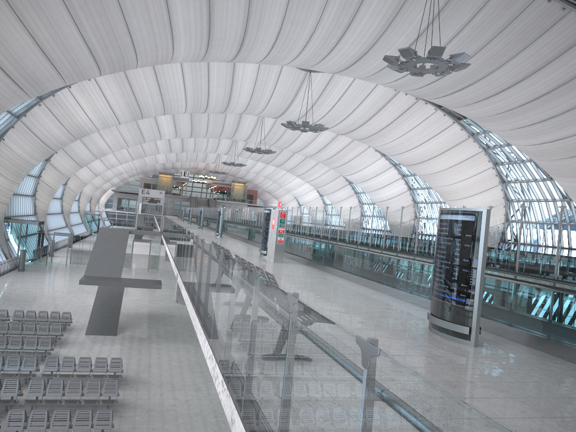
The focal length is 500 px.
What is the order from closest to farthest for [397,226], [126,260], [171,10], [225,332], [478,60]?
[225,332], [397,226], [171,10], [478,60], [126,260]

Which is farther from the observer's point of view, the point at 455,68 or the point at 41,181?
the point at 41,181

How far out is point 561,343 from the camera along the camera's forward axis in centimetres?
662

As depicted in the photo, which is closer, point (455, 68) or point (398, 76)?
point (455, 68)

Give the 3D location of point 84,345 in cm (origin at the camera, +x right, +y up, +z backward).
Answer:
(-914, -580, -2241)

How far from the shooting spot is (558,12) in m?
26.4

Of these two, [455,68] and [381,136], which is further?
[381,136]

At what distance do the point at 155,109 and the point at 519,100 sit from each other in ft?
98.6

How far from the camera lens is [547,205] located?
46646 mm

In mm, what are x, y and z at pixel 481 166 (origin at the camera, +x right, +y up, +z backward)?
(19427, 4934, -50008)

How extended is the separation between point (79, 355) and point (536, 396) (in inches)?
782

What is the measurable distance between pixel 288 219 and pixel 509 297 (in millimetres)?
18890

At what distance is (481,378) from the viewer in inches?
207

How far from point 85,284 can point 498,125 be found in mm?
30387

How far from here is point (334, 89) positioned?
146 ft

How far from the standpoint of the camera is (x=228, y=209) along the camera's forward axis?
47.2m

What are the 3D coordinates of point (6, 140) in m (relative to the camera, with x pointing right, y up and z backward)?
(-22.35, 6.01, -39.61)

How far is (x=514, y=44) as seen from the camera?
28.5 metres

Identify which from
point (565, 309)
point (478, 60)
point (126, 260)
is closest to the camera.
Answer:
point (565, 309)

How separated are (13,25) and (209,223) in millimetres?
27024

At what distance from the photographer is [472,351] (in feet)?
21.3

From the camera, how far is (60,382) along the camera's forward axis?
50.4ft

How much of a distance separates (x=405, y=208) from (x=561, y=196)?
37186 millimetres
